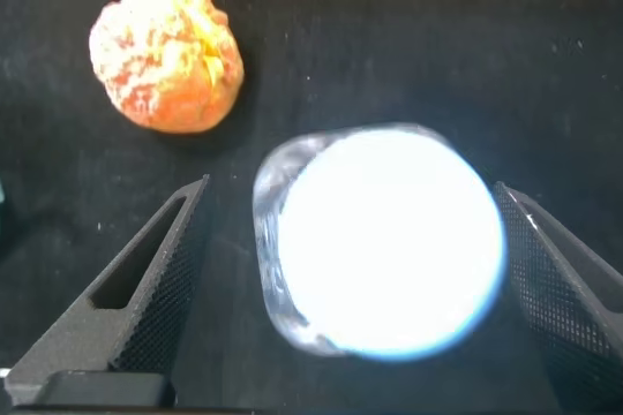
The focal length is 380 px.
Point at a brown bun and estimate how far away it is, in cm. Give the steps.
Location: (166, 63)
Edges: (92, 66), (242, 66)
Apparent size = 242 − 92 = 150 px
Physical size ≈ 7.5 cm
Distance from the camera = focal length × physical size / apparent size = 380 × 7.5 / 150 = 19.0 cm
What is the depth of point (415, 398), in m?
0.209
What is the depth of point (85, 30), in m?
0.235
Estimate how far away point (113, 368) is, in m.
0.066
